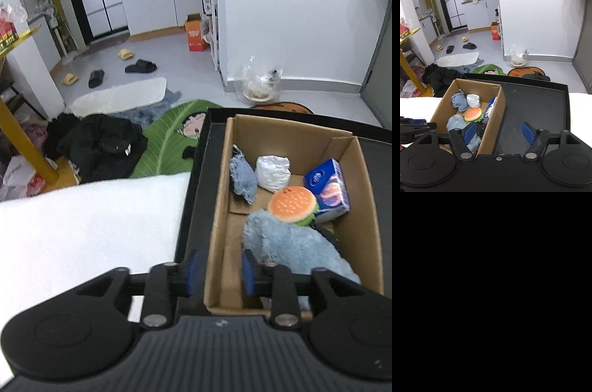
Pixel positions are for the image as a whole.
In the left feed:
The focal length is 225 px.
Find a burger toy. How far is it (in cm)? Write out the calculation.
Position in the image: (293, 207)
Edges: (274, 193), (314, 216)
Span in the image = sqrt((314 - 274)^2 + (216 - 193)^2) = 46 px
True span ≈ 5.4 cm
Depth = focal length * true span / span in the image = 225 * 5.4 / 46 = 26.4 cm
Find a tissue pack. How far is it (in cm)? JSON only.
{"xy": [329, 187], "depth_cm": 24.5}
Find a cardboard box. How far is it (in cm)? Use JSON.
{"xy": [221, 193], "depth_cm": 19.4}
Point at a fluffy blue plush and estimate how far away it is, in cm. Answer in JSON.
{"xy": [288, 241], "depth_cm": 18.3}
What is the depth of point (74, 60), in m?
1.729
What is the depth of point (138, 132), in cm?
88.2
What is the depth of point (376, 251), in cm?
16.5
